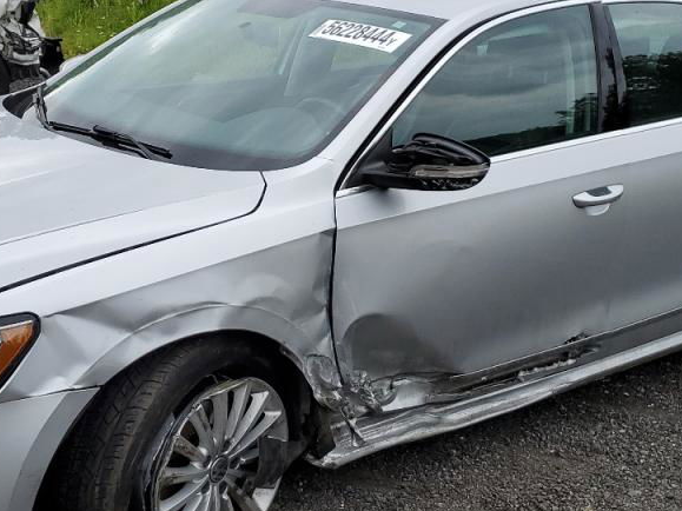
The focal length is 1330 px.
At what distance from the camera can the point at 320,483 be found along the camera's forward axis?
4.24 meters

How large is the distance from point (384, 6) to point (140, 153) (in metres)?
1.00

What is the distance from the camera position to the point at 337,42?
4.32 meters

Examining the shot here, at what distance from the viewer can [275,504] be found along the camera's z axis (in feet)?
13.4

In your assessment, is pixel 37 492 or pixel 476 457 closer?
pixel 37 492

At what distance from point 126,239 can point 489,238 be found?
120 cm

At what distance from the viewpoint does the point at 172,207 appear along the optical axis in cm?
360

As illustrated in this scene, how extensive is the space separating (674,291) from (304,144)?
1.61 metres

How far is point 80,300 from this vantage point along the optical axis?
3.24 m

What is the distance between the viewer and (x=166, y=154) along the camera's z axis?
4.00 metres

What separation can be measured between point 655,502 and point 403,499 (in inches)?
31.7

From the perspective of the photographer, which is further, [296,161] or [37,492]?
[296,161]

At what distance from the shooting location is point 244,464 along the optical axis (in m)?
3.70

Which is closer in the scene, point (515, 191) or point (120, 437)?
point (120, 437)

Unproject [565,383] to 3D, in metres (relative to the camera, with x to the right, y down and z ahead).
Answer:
(0.75, 0.43, 4.46)

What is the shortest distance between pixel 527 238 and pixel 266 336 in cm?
102

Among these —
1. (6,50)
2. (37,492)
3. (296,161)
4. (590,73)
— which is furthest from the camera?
(6,50)

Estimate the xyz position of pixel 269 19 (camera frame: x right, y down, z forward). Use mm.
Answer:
(-249, -816, 4580)

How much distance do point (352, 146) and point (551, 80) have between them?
0.92 metres

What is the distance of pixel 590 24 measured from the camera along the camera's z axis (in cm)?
460

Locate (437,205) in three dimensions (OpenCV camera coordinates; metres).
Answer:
(0.29, -0.15, 3.96)

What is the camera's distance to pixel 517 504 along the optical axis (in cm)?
417

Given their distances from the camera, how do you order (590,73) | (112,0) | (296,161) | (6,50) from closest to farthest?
1. (296,161)
2. (590,73)
3. (6,50)
4. (112,0)
